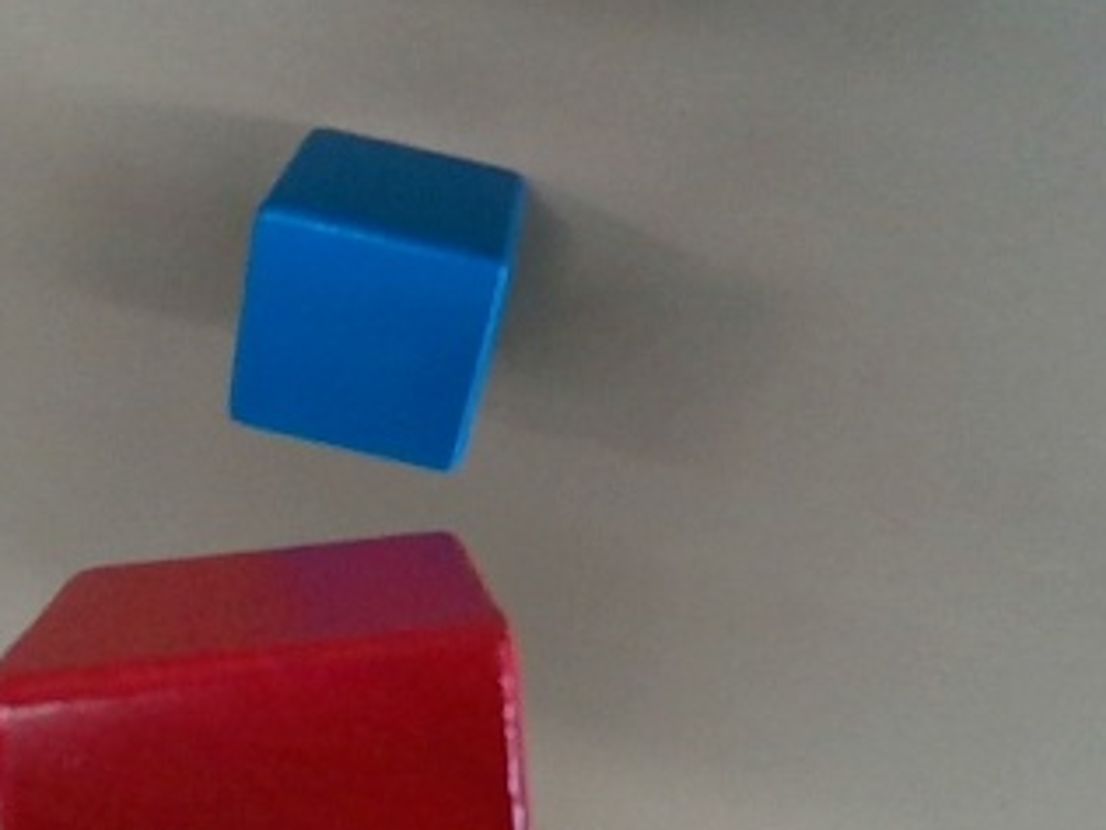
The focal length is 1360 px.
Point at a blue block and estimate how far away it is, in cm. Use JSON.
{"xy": [379, 264], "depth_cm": 25.8}
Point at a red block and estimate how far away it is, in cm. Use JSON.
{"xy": [257, 754], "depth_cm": 12.9}
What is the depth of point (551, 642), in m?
0.354
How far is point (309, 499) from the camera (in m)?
0.344
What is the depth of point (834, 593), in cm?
33.4
